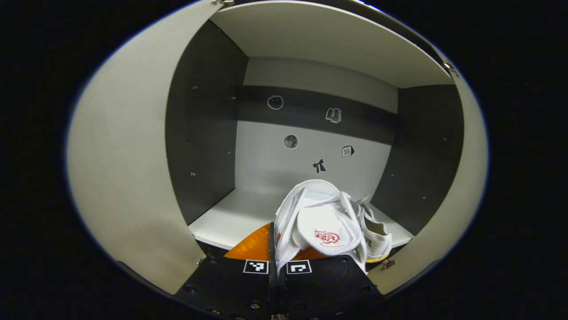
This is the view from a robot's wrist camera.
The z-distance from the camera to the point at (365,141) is 0.288 meters.
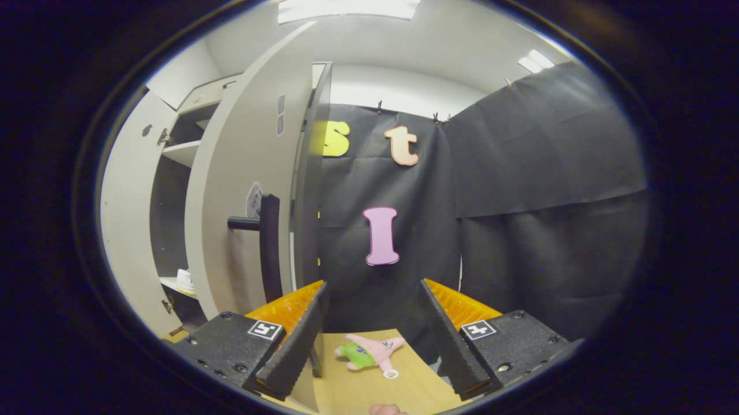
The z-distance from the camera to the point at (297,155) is 0.338 meters.
